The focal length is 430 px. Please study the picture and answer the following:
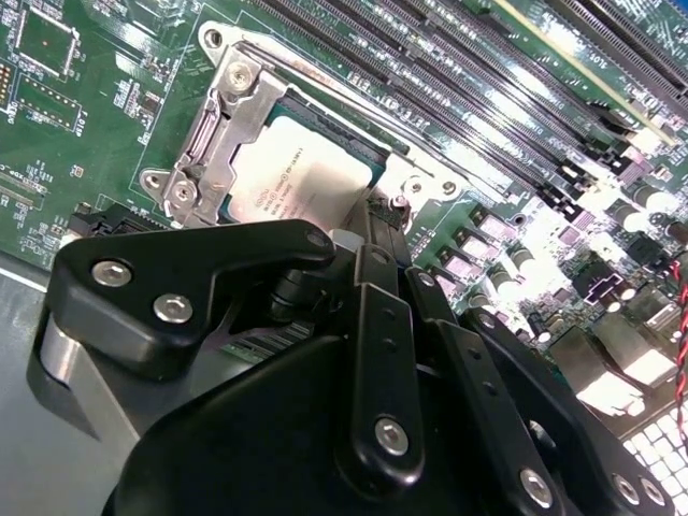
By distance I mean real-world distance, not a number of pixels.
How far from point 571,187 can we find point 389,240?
2.67 inches

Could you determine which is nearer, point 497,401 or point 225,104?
point 497,401

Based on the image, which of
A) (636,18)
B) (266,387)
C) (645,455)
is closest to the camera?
(266,387)

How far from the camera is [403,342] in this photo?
0.284ft

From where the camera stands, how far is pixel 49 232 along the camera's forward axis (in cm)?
16.8

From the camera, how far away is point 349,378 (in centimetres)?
7.4

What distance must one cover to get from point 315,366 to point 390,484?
0.085 feet

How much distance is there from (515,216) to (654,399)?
0.095m

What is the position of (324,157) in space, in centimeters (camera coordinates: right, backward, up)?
(-0.6, -14.2, 3.3)

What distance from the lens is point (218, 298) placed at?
0.092 meters

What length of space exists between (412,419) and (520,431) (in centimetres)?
2.3

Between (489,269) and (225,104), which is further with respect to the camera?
(489,269)

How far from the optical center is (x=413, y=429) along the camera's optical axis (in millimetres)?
68

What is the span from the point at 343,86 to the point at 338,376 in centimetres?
9.7

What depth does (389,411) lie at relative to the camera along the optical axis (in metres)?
0.069

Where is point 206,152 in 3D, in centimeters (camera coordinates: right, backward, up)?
(-4.7, -14.5, 3.5)

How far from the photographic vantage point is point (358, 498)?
0.061 m

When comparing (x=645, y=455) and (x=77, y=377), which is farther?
(x=645, y=455)

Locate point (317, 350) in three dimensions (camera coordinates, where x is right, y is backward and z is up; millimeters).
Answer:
(-5, -83, -19)

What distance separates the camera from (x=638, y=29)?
0.415ft

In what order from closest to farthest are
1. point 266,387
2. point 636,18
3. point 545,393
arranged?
1. point 266,387
2. point 545,393
3. point 636,18

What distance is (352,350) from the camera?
0.265 feet

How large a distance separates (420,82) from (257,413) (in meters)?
0.114
